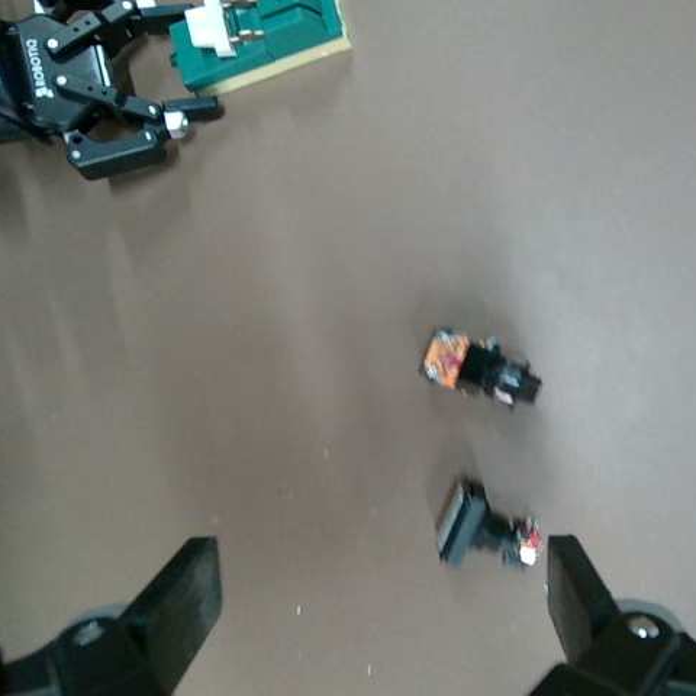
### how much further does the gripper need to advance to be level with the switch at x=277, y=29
The switch at x=277, y=29: 23.4 cm.

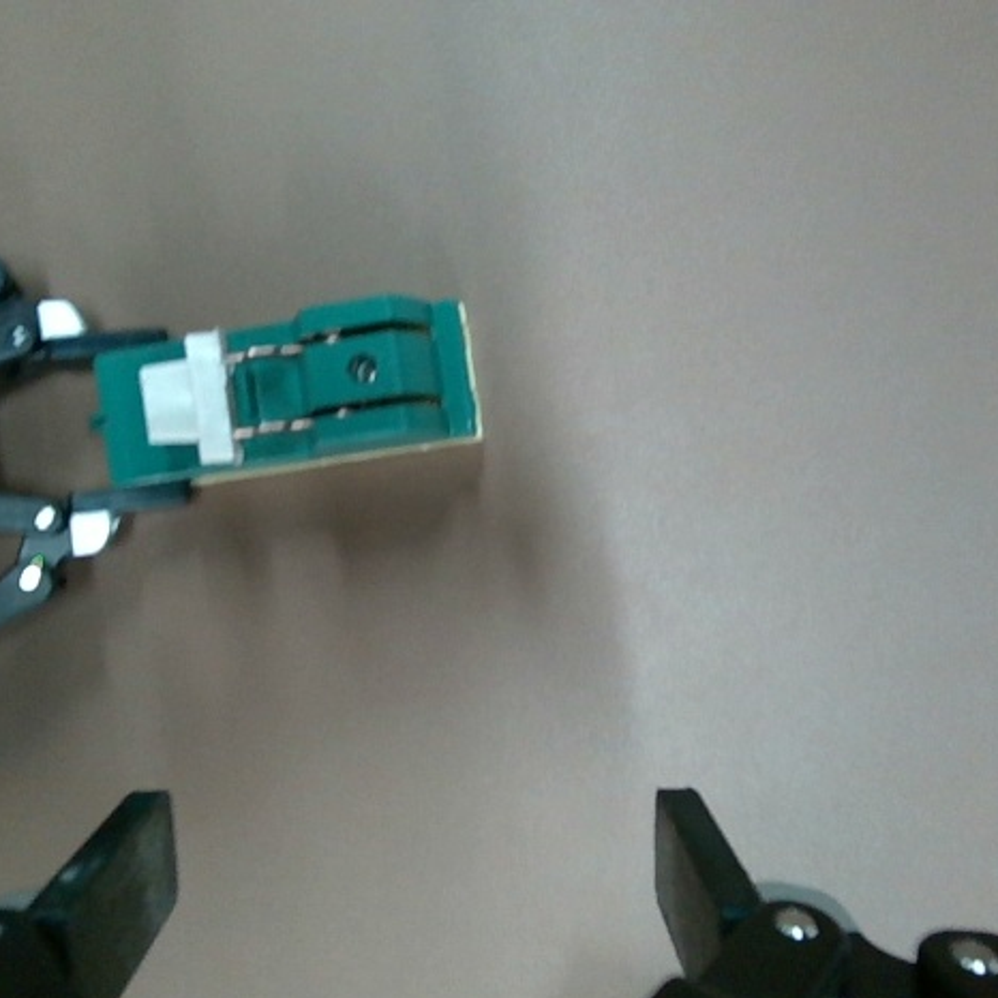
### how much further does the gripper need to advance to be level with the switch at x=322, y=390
The switch at x=322, y=390: 9.0 cm.

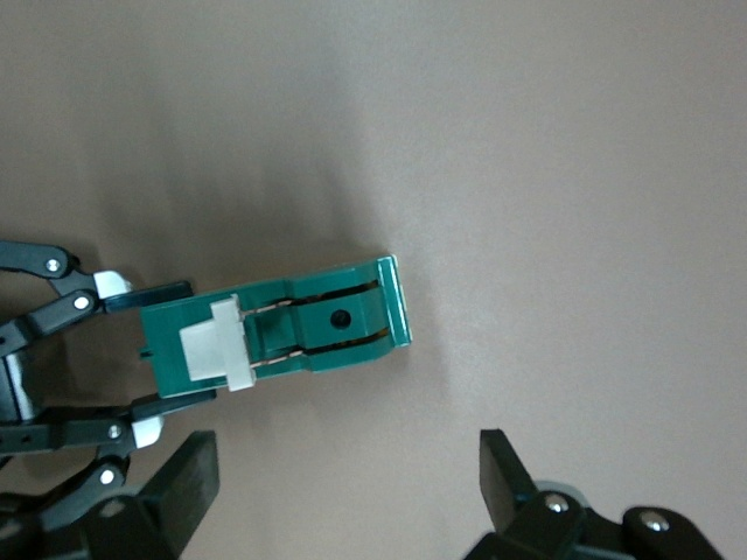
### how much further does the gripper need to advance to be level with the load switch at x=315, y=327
The load switch at x=315, y=327: 3.2 cm.

